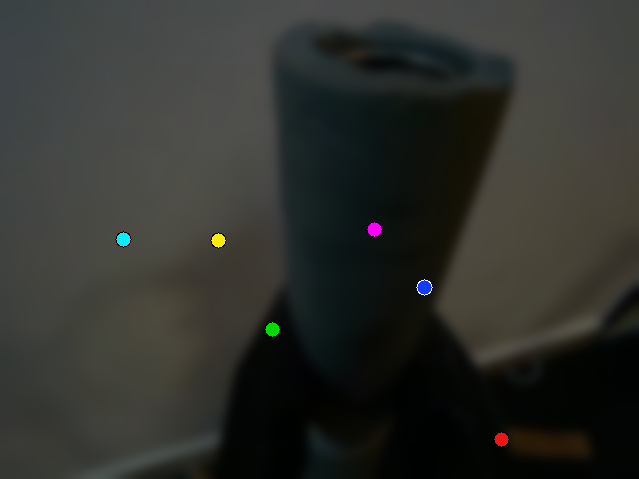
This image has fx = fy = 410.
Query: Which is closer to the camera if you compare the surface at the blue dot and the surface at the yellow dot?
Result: surface at the blue dot
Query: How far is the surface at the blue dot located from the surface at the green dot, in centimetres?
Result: 2.7
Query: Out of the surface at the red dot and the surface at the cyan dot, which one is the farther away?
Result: surface at the cyan dot
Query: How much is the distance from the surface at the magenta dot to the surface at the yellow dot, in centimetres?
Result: 25.5
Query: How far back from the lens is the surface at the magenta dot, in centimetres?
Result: 5.3
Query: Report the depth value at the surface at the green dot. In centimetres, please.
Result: 7.0
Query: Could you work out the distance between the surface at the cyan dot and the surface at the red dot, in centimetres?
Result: 26.9
